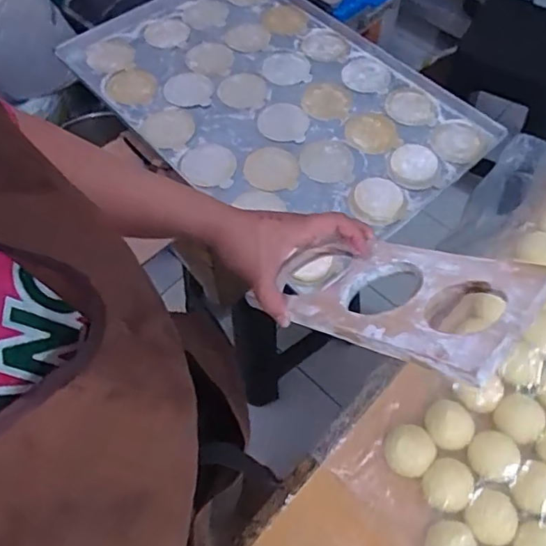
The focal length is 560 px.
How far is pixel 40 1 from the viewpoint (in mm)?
1291

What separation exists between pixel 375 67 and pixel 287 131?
20.3 centimetres

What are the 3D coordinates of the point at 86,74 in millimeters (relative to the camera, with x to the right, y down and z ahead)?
(-299, -320, 875)

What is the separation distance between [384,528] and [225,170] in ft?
1.635

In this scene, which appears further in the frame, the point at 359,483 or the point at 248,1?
the point at 248,1

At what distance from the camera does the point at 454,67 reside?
5.769ft

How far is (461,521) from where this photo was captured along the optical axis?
0.550 meters

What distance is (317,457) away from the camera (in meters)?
0.597

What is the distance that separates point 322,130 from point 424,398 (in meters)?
0.418

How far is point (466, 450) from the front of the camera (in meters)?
0.586

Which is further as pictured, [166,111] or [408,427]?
[166,111]

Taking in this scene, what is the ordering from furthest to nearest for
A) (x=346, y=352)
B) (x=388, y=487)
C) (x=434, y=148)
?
(x=346, y=352)
(x=434, y=148)
(x=388, y=487)

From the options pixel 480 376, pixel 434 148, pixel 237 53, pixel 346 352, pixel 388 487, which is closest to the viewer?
pixel 480 376

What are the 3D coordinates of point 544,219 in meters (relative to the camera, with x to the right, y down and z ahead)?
(0.353, -0.071, 0.711)

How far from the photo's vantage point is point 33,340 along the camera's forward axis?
238 millimetres

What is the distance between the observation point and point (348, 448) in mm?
599

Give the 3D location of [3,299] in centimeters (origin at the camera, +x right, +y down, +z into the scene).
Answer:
(-11.0, 1.0, 23.2)

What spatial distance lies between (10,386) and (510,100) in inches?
71.98

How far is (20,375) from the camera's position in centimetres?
23.2

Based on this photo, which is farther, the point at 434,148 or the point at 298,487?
the point at 434,148

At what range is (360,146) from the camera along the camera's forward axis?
2.657 feet

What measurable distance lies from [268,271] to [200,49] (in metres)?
0.586

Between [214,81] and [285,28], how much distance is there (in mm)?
194
